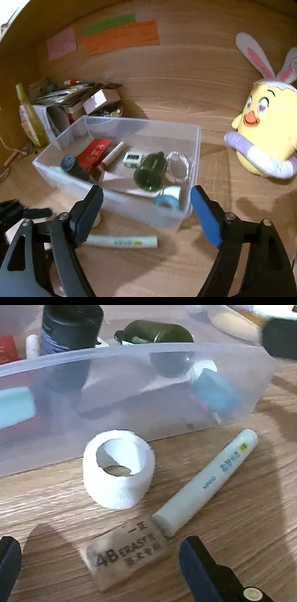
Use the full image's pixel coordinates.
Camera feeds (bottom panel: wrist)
range to the pale glue stick at x=207, y=482:
149 millimetres
range to the blue tape roll at x=216, y=396:
170 millimetres
range to the spot at pixel x=218, y=448:
190 millimetres
range to the spot at pixel x=269, y=337:
101 millimetres
range to the spot at pixel x=258, y=468:
186 millimetres
range to the spot at pixel x=283, y=319:
94 millimetres
